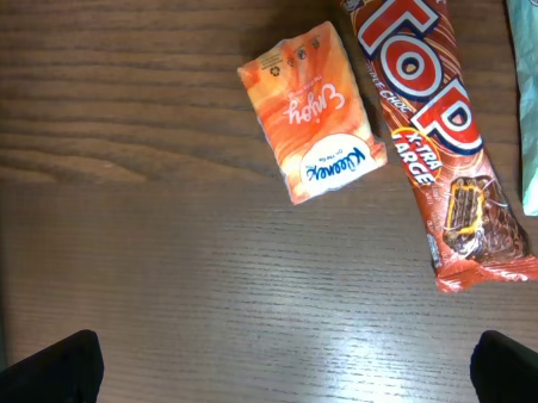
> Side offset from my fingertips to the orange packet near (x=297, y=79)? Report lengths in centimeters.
Right 0.6 centimeters
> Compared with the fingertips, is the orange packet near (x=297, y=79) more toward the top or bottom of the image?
Top
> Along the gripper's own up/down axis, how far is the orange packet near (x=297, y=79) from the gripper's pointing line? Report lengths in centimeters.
Up 4.9 centimeters
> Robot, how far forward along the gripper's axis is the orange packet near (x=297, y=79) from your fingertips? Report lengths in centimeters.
About 12.2 centimeters
